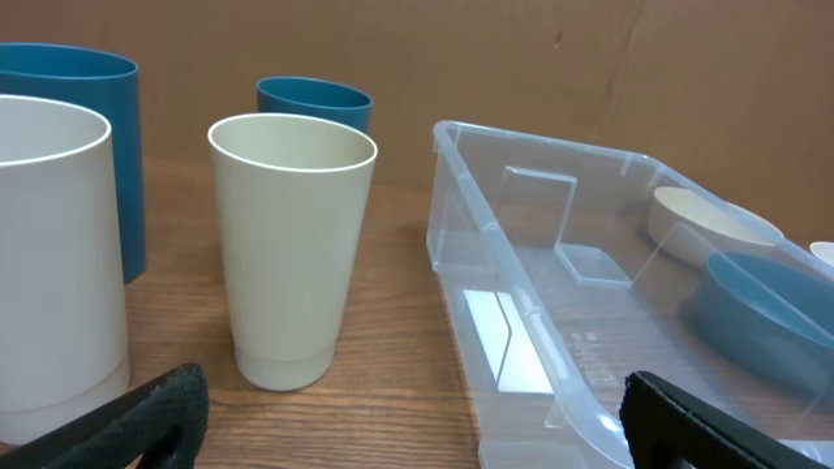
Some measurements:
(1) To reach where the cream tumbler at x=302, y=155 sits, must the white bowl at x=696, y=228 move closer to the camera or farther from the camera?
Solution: Closer
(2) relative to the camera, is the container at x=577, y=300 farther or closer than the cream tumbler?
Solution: Farther
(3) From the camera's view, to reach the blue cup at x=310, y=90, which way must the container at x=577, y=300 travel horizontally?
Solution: Left
